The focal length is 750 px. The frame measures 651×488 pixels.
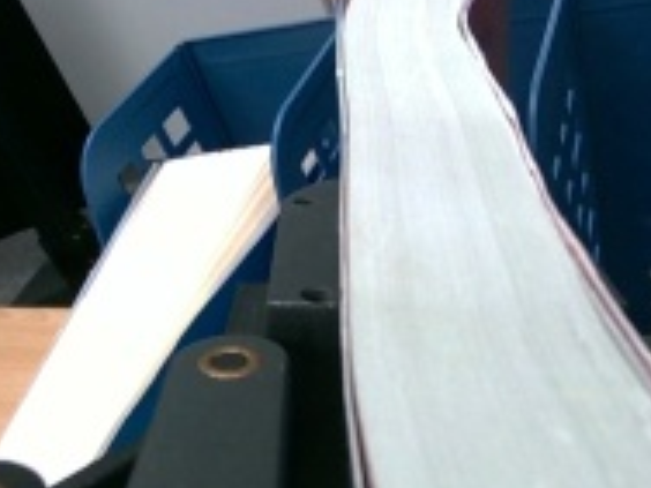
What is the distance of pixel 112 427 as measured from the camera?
0.20 metres

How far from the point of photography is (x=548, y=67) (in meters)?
0.22

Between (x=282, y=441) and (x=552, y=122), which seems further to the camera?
(x=552, y=122)

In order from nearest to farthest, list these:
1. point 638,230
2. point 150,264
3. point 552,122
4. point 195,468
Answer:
point 195,468
point 552,122
point 150,264
point 638,230

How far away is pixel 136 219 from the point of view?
27.9 centimetres

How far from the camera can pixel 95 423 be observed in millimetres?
207

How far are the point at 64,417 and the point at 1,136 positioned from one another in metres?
1.54

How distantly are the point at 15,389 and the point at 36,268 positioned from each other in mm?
1232

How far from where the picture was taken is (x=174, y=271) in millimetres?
249

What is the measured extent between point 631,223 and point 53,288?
5.328 feet

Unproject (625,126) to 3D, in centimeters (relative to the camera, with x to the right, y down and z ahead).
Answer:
(11.3, -4.5, 27.9)

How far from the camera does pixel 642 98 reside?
0.883ft

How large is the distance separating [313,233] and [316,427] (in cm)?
2.4

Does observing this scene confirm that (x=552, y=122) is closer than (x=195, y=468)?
No

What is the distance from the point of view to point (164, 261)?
0.26 m

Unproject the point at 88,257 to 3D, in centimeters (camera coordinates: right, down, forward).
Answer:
(-55.1, 3.0, 176.7)

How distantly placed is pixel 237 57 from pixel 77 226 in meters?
1.53

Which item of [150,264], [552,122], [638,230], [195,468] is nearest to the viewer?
[195,468]

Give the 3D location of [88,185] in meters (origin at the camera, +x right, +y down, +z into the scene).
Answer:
(-0.088, -0.022, 0.281)

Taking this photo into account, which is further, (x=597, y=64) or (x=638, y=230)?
(x=638, y=230)

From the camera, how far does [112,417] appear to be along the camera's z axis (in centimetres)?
20.7

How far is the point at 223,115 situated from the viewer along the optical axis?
34.6cm

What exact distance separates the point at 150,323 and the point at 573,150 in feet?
0.49
